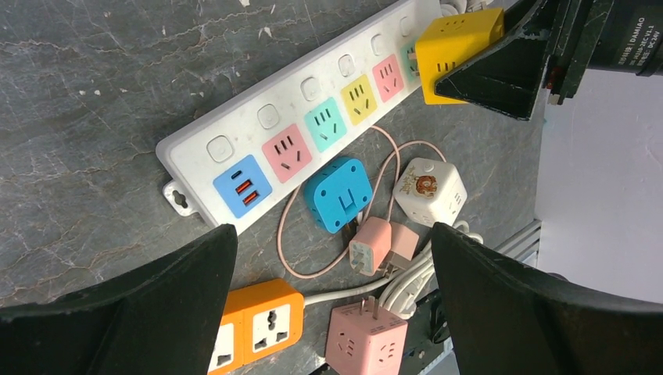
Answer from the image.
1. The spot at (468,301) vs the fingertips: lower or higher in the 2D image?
Lower.
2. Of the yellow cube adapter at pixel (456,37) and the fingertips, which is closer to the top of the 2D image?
The yellow cube adapter at pixel (456,37).
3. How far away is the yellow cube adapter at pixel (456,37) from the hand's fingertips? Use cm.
20.0 cm.
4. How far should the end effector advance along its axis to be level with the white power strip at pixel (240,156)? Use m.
0.082 m.
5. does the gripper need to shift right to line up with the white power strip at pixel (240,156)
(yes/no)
No.
